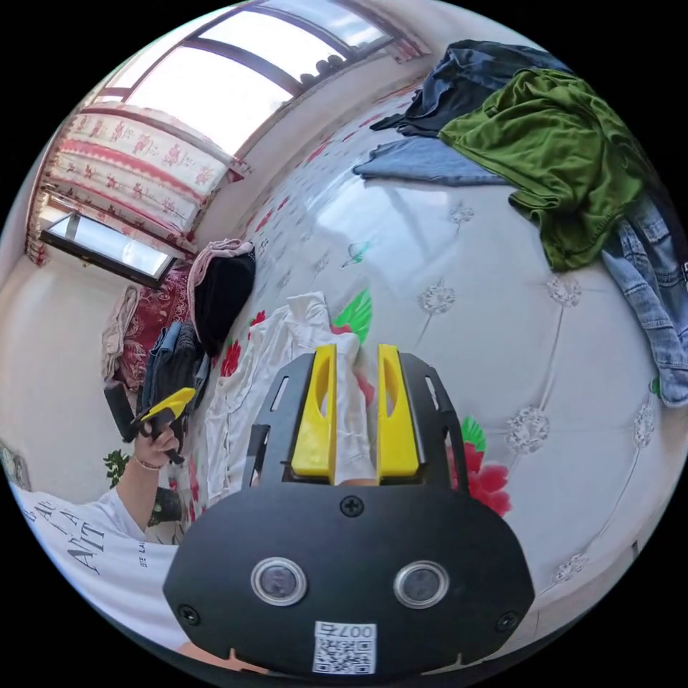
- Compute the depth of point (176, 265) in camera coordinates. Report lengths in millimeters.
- From where the picture was taken, point (176, 265) is about 1381 millimeters away.
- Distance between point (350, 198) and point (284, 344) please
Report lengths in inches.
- The 3D distance between point (350, 198) and point (284, 344) comes to 14.1 inches.
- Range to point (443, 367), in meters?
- Along the camera's viewing axis, point (443, 367) is 0.169 meters out.
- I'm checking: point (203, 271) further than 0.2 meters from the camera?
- yes
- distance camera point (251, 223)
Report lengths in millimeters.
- The camera sees point (251, 223) at a depth of 1134 millimeters.
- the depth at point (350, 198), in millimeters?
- Seen from the camera, point (350, 198) lies at a depth of 380 millimeters.
